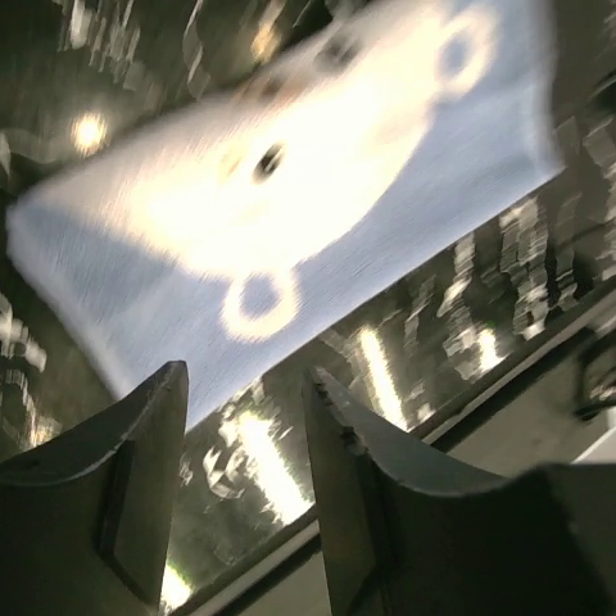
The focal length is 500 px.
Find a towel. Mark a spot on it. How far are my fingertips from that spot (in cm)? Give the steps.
Where the fingertips would meet: pixel (244, 377), depth ≈ 14.9 cm
Towel: pixel (244, 218), depth ≈ 20.8 cm
Forward = object depth − fingertip depth = 20.8 − 14.9 = 5.9 cm
Right of the fingertips ≈ -0.1 cm
Down from the fingertips ≈ -5.8 cm
Distance = √(forward² + right² + down²) = √(5.9² + (-0.1)² + (-5.8)²) = 8.3 cm
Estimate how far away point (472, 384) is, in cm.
34.8
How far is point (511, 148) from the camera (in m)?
0.260
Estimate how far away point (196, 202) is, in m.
0.191
